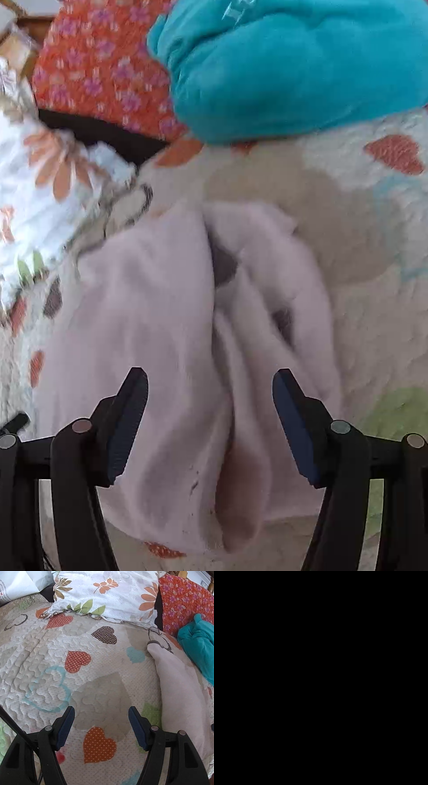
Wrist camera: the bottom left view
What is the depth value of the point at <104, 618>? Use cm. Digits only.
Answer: 29.6
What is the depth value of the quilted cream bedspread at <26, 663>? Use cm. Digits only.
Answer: 17.2
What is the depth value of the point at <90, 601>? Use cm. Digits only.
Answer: 26.3
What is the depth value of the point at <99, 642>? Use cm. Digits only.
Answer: 24.8
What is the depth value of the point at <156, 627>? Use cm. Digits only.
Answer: 35.8
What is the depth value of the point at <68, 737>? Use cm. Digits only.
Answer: 12.6
